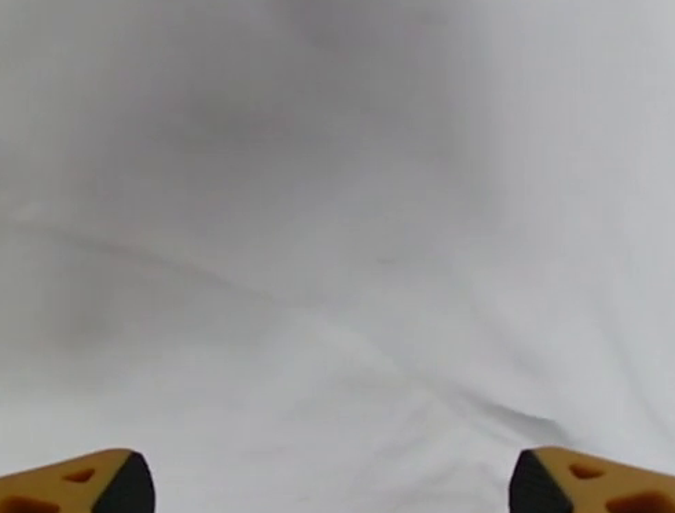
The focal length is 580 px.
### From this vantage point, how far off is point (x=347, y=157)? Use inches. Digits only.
5.8

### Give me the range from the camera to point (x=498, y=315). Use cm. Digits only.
18.3

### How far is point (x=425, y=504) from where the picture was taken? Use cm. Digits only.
19.4

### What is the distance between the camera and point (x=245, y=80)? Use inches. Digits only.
5.2

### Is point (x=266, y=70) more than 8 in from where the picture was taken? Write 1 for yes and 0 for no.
0

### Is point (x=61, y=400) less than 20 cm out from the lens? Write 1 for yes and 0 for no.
1

